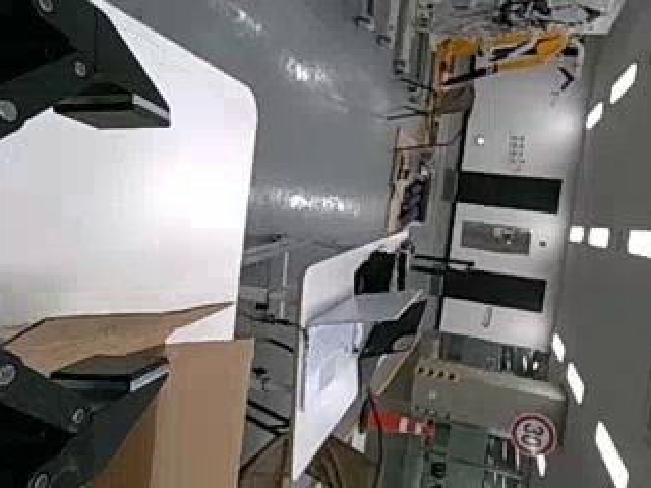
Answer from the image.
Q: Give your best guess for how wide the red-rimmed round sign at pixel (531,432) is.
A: Maybe 0.464 m.
